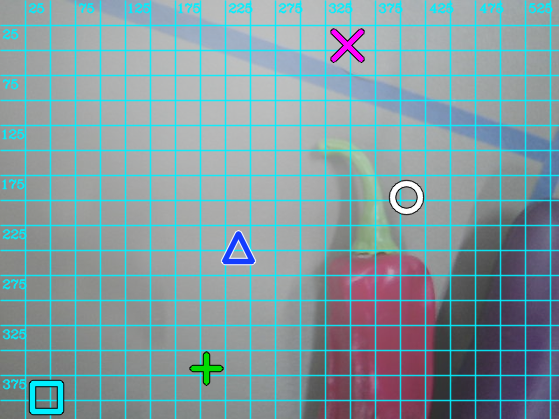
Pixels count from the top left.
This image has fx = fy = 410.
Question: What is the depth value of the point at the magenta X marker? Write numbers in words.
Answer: seventeen centimetres

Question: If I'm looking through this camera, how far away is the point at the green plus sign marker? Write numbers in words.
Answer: nineteen centimetres

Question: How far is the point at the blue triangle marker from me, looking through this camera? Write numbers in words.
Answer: eighteen centimetres

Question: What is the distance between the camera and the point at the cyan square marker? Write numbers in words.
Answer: nineteen centimetres

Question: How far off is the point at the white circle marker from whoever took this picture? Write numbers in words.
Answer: eighteen centimetres

